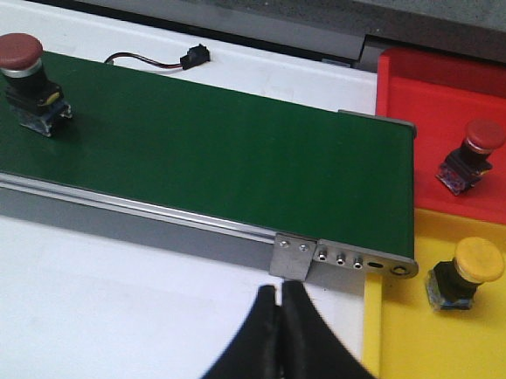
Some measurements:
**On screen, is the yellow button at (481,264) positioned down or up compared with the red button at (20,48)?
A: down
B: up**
A: down

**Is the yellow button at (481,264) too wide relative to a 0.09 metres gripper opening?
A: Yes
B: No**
B: No

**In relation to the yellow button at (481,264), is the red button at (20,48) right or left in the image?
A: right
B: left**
B: left

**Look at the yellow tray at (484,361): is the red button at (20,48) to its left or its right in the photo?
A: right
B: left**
B: left

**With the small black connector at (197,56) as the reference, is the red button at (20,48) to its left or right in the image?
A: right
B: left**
B: left

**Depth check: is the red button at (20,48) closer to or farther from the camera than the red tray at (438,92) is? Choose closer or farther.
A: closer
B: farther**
A: closer

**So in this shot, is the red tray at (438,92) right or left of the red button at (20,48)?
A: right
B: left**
A: right

